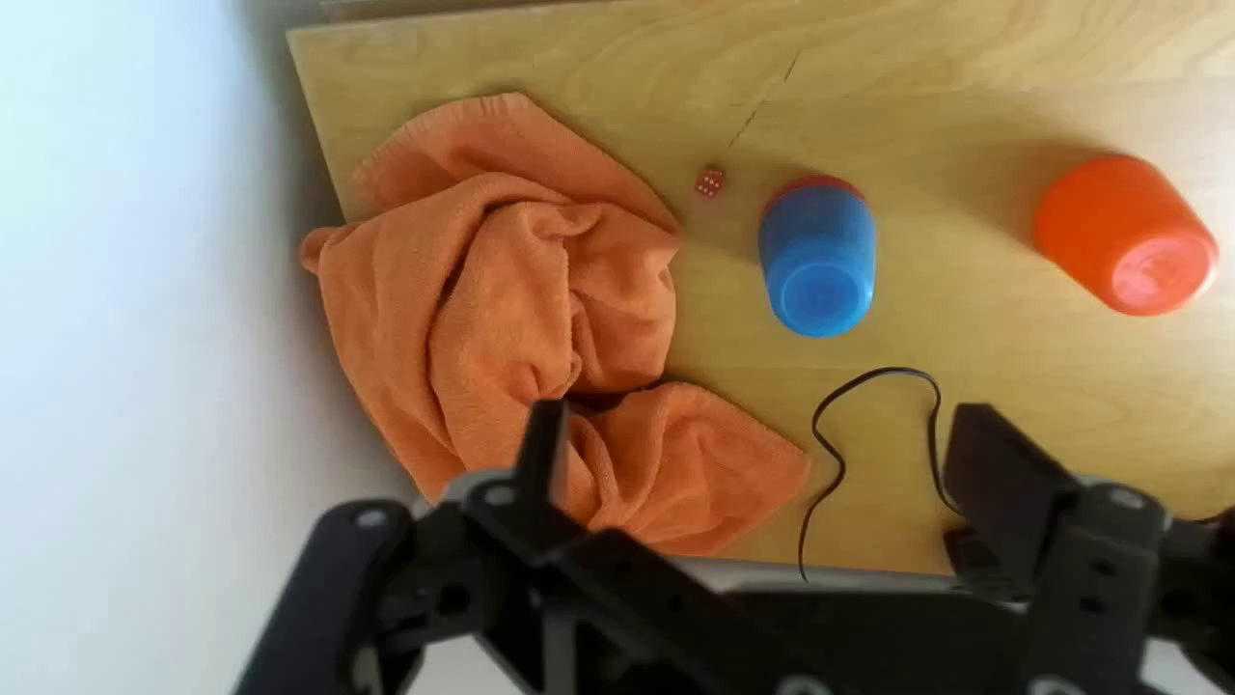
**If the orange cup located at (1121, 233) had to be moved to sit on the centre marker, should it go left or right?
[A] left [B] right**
[A]

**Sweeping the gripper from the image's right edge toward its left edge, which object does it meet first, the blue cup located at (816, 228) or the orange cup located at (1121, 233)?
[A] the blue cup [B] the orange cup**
[B]

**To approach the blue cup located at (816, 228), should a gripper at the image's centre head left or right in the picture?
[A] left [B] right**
[B]

